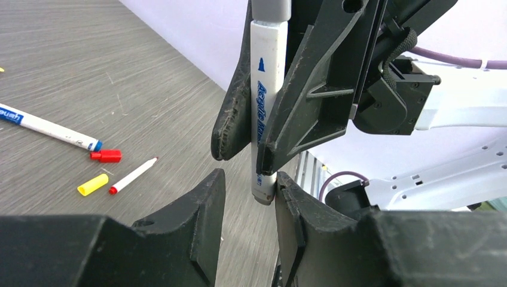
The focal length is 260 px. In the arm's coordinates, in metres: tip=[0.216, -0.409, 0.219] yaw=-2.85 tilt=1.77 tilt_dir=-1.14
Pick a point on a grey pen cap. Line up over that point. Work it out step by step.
Grey pen cap: at (269, 11)
Where the gripper would land: (249, 176)
Gap right in the image ≈ -0.045 m, ignoring height (the point only appears right of the landing spot because of the viewpoint)
Gap up in the image ≈ -0.018 m, ignoring height (the point only appears above the landing spot because of the viewpoint)
Image right, in the arm's axes = (cos(yaw), sin(yaw)) = (cos(-2.85), sin(-2.85)) = (-0.958, -0.287)
Image up, in the arm's axes = (-sin(yaw), cos(yaw)) = (0.287, -0.958)
Move = gap right × image right + gap up × image up = -0.045 × (-0.958, -0.287) + (-0.018) × (0.287, -0.958) = (0.038, 0.030) m
Target = tip + move = (0.216, -0.409) + (0.038, 0.030) = (0.254, -0.379) m
Distance to move = √(0.038² + 0.030²) = 0.048 m
Lined up before moving (within 0.02 m)? 0.048 ≥ 0.02, so no
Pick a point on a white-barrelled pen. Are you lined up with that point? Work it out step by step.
White-barrelled pen: at (133, 176)
Where the gripper would land: (249, 176)
Gap right in the image ≈ -0.054 m
Gap up in the image ≈ 0.130 m
Image right, in the arm's axes = (cos(yaw), sin(yaw)) = (cos(-2.85), sin(-2.85)) = (-0.958, -0.287)
Image up, in the arm's axes = (-sin(yaw), cos(yaw)) = (0.287, -0.958)
Move = gap right × image right + gap up × image up = -0.054 × (-0.958, -0.287) + 0.130 × (0.287, -0.958) = (0.089, -0.109) m
Target = tip + move = (0.216, -0.409) + (0.089, -0.109) = (0.305, -0.518) m
Distance to move = √(0.089² + (-0.109)²) = 0.141 m
Lined up (within 0.02 m)? 0.141 ≥ 0.02, so no
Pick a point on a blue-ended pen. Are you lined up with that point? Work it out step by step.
Blue-ended pen: at (90, 142)
Where the gripper would land: (249, 176)
Gap right in the image ≈ -0.116 m
Gap up in the image ≈ 0.143 m
Image right, in the arm's axes = (cos(yaw), sin(yaw)) = (cos(-2.85), sin(-2.85)) = (-0.958, -0.287)
Image up, in the arm's axes = (-sin(yaw), cos(yaw)) = (0.287, -0.958)
Move = gap right × image right + gap up × image up = -0.116 × (-0.958, -0.287) + 0.143 × (0.287, -0.958) = (0.152, -0.104) m
Target = tip + move = (0.216, -0.409) + (0.152, -0.104) = (0.368, -0.513) m
Distance to move = √(0.152² + (-0.104)²) = 0.184 m
Lined up (within 0.02 m)? 0.184 ≥ 0.02, so no
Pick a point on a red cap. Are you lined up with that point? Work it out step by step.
Red cap: at (108, 155)
Where the gripper would land: (249, 176)
Gap right in the image ≈ -0.090 m
Gap up in the image ≈ 0.138 m
Image right, in the arm's axes = (cos(yaw), sin(yaw)) = (cos(-2.85), sin(-2.85)) = (-0.958, -0.287)
Image up, in the arm's axes = (-sin(yaw), cos(yaw)) = (0.287, -0.958)
Move = gap right × image right + gap up × image up = -0.090 × (-0.958, -0.287) + 0.138 × (0.287, -0.958) = (0.126, -0.106) m
Target = tip + move = (0.216, -0.409) + (0.126, -0.106) = (0.342, -0.515) m
Distance to move = √(0.126² + (-0.106)²) = 0.165 m
Lined up (within 0.02 m)? 0.165 ≥ 0.02, so no
